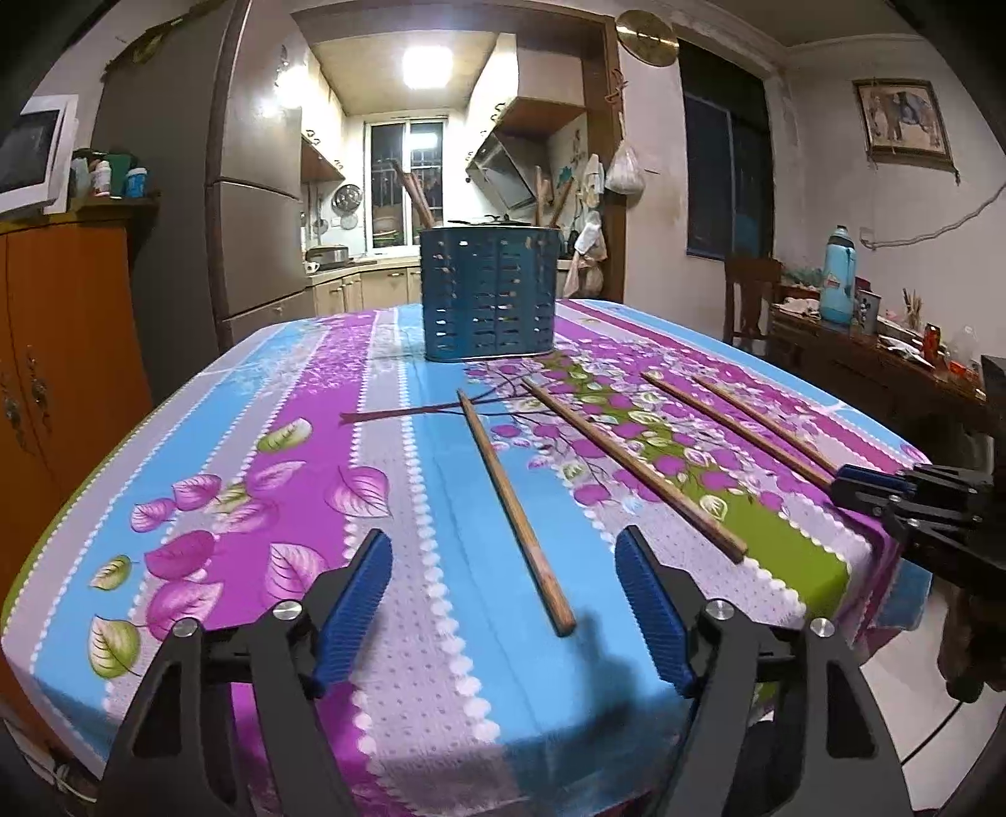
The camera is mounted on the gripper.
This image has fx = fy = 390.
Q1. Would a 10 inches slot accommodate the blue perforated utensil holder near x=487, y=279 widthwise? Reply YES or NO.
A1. YES

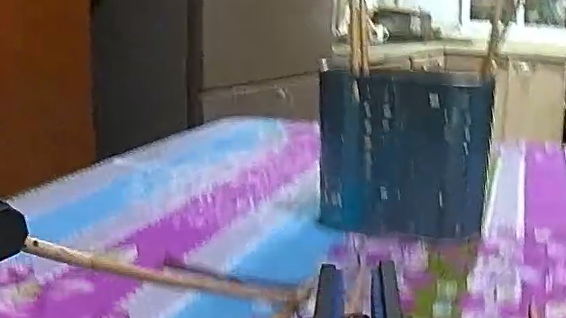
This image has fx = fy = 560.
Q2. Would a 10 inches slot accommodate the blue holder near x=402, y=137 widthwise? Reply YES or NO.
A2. YES

